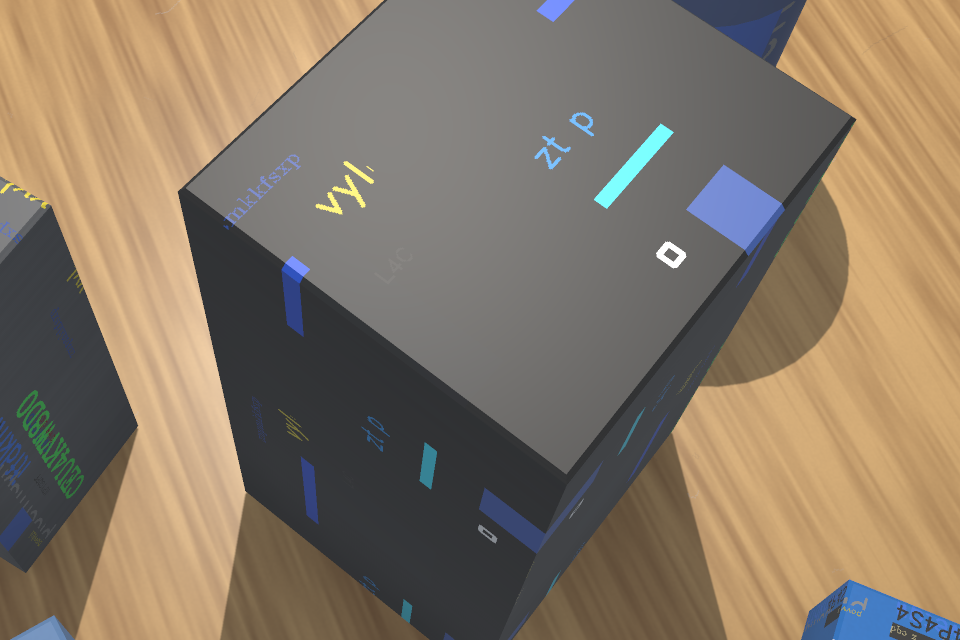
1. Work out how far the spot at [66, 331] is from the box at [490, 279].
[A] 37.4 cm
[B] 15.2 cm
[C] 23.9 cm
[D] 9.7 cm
[D]
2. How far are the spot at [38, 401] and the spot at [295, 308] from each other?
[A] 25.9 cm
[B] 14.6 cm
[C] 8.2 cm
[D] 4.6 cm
[C]
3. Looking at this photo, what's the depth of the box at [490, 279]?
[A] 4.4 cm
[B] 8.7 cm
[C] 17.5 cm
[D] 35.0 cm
[C]
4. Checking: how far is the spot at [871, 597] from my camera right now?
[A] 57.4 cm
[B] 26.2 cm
[B]
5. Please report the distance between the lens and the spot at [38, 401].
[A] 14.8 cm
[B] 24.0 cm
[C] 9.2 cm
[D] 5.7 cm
[B]
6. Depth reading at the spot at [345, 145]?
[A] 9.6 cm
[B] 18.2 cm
[B]
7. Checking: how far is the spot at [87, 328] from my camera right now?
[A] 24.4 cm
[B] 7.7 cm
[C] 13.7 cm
[A]
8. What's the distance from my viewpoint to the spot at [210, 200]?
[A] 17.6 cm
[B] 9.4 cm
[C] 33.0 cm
[A]
